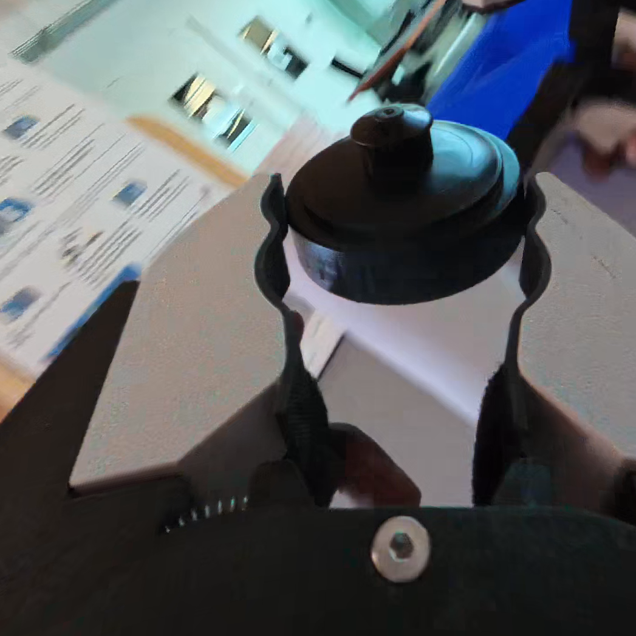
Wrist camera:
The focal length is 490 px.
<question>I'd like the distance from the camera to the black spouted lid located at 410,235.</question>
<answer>10.7 cm.</answer>
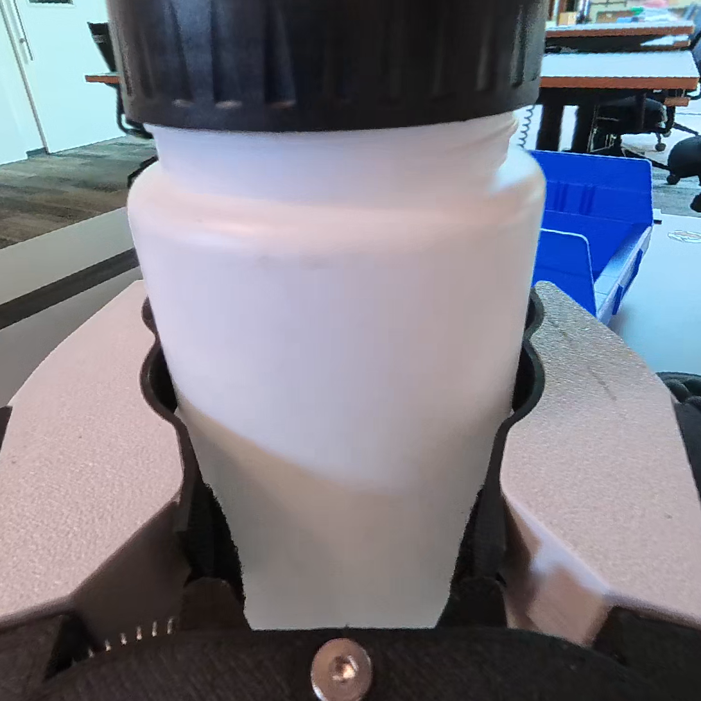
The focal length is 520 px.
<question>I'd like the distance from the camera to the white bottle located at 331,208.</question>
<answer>6.3 cm.</answer>
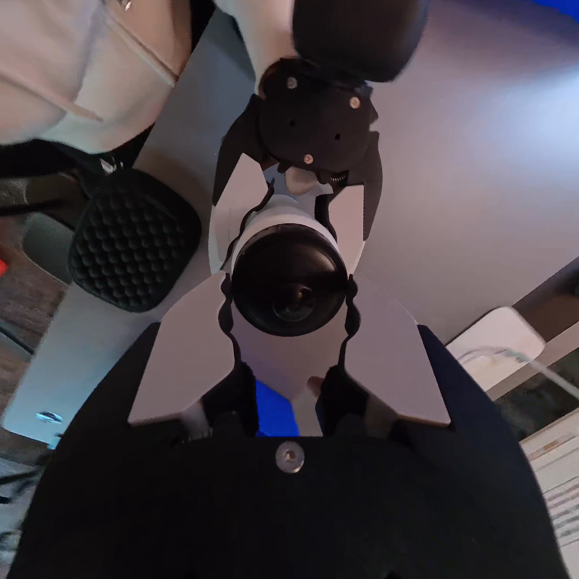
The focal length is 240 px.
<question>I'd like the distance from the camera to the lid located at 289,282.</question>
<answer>12.5 cm.</answer>
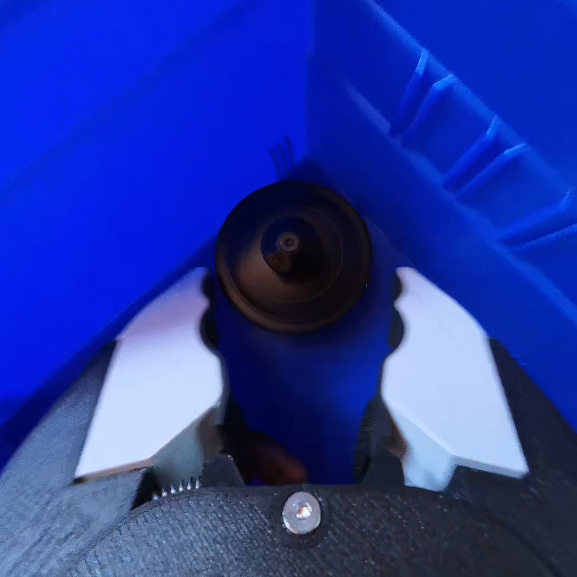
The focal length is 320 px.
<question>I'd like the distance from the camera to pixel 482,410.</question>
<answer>6.6 cm.</answer>
